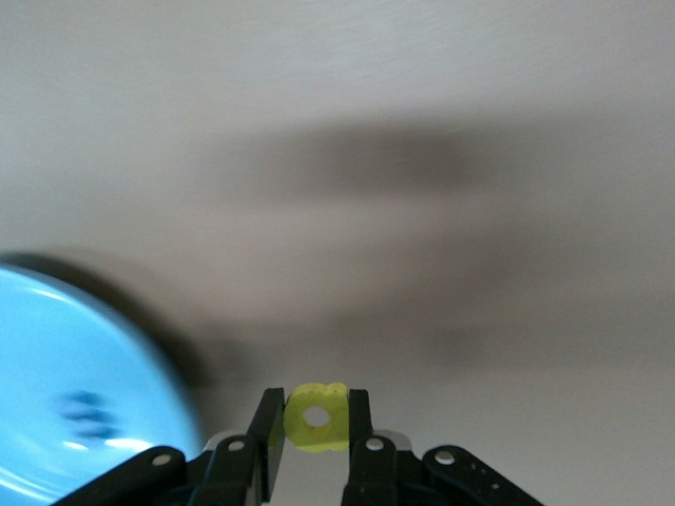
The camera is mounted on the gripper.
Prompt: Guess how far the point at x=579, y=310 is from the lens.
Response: 7.1 in

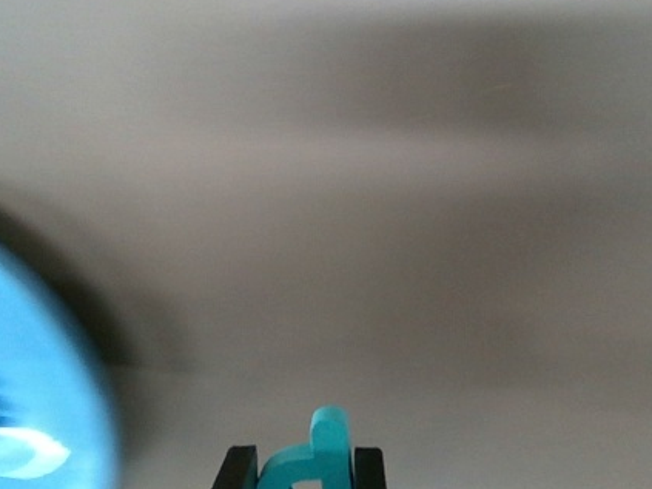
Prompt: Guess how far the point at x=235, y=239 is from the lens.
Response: 8.4 in

